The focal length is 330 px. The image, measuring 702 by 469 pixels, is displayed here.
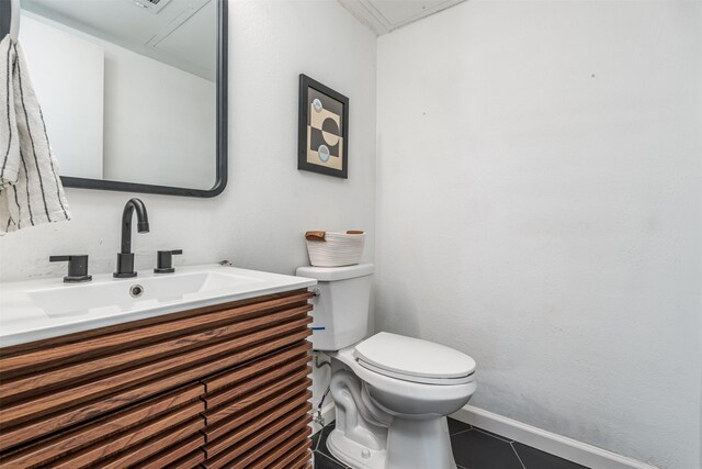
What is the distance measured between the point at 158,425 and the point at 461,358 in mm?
1029

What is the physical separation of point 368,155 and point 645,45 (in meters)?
1.26

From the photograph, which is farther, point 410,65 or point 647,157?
point 410,65

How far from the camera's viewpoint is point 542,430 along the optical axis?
57.7 inches

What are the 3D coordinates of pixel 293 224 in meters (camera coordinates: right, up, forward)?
(-0.26, 0.04, 1.47)

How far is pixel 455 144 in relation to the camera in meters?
1.70

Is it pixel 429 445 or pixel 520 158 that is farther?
pixel 520 158

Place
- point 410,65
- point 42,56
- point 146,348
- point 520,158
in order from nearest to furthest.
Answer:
point 146,348 < point 42,56 < point 520,158 < point 410,65

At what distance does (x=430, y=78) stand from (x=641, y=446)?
1.87 metres

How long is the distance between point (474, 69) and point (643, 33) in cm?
64

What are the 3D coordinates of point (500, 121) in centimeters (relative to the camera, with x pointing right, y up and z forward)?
(71, 54, 157)

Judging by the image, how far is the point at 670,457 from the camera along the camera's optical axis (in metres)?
1.23

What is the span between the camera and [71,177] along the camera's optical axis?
34.1 inches

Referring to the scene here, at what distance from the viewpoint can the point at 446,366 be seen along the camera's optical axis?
46.9 inches

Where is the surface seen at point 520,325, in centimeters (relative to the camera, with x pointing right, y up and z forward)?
(78, -42, 152)

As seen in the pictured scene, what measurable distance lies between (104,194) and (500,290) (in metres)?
1.59

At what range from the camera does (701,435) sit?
1184 mm

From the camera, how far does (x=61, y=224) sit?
33.9 inches

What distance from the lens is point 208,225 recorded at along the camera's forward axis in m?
1.16

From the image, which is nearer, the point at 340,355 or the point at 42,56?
the point at 42,56

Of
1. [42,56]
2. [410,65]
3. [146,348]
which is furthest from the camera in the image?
[410,65]

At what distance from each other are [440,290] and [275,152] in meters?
1.07

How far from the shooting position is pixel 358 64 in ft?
6.04
